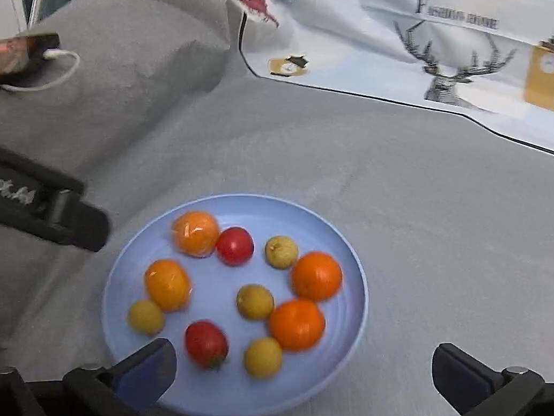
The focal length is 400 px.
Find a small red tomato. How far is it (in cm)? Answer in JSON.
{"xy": [235, 247], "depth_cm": 30.8}
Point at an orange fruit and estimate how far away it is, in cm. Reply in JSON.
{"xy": [297, 325], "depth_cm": 26.1}
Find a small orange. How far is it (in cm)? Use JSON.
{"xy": [167, 281], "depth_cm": 27.6}
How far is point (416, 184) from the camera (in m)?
0.396
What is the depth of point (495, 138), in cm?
45.2
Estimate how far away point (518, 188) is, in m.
0.397
